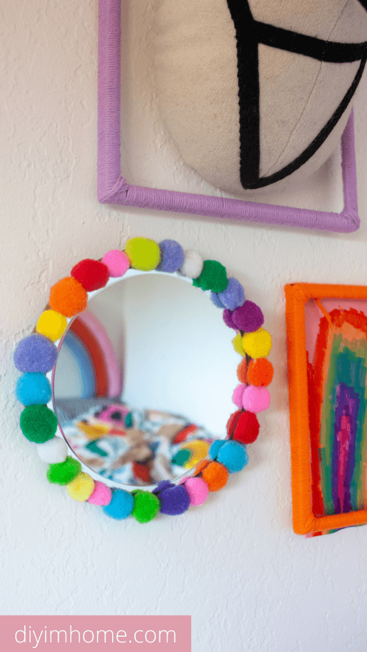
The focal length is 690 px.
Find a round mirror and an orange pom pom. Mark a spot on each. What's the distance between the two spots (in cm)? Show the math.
Round mirror: pixel (146, 379), depth: about 62.6 cm
Orange pom pom: pixel (68, 297), depth: about 58.2 cm
Gap in the image plane: about 9.6 cm
Depth gap = 62.6 - 58.2 = 4.4 cm
Total distance = sqrt(gap in the image plane^2 + depth gap^2) = sqrt(9.6^2 + 4.4^2) = 10.6 cm
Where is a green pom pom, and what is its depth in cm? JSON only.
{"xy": [38, 423], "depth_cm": 56.6}
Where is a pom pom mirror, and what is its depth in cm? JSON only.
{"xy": [146, 380], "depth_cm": 62.6}
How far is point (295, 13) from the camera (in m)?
0.558
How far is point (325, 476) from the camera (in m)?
0.713
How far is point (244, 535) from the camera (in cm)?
68.6
